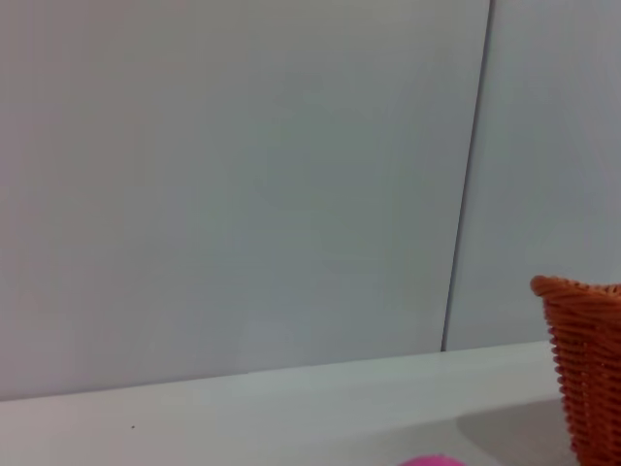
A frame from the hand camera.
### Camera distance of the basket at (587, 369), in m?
0.456 metres

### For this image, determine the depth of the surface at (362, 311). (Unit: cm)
66.9 centimetres

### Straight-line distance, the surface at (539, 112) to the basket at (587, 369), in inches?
13.2 inches

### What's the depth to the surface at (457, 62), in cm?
63.0 centimetres

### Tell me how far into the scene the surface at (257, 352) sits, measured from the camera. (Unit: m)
0.635 metres

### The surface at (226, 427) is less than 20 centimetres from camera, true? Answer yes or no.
No

